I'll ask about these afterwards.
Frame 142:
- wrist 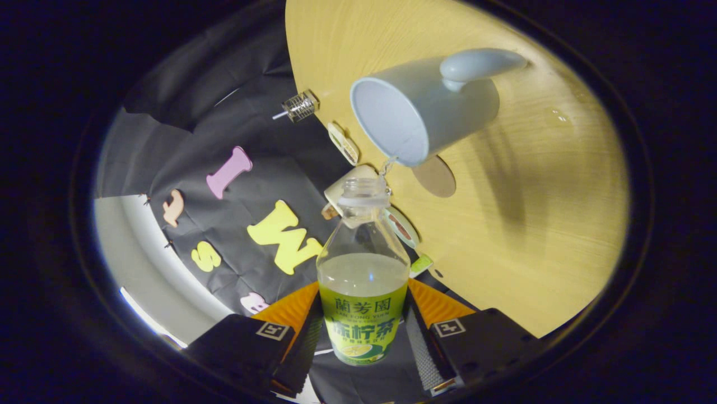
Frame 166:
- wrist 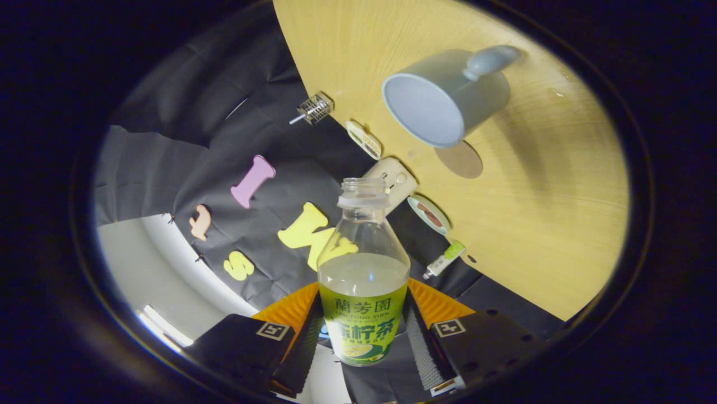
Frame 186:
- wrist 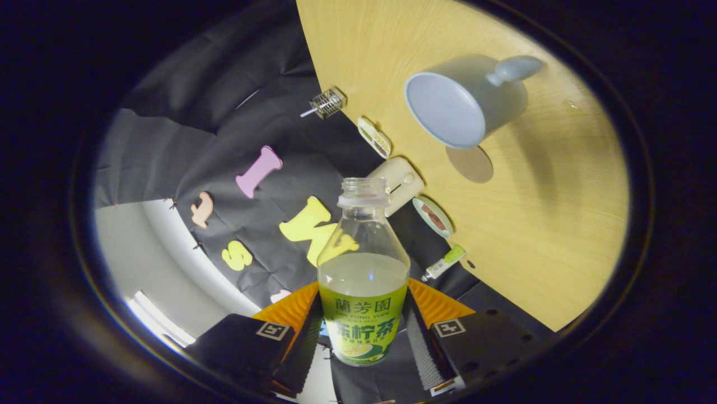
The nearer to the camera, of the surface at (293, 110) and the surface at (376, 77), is the surface at (376, 77).
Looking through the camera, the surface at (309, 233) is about 0.868 meters away.
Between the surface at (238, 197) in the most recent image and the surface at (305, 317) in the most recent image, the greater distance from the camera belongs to the surface at (238, 197) in the most recent image.
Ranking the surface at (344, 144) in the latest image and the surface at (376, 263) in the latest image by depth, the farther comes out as the surface at (344, 144) in the latest image.
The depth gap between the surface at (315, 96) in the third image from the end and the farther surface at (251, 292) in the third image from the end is 0.390 meters.
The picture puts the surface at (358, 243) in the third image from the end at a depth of 0.108 meters.
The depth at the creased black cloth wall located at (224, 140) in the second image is 0.719 meters.
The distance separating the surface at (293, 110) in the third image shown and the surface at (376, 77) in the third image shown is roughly 0.588 meters.
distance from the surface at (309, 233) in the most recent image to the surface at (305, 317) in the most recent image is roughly 0.827 meters
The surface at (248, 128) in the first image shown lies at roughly 0.665 meters from the camera.
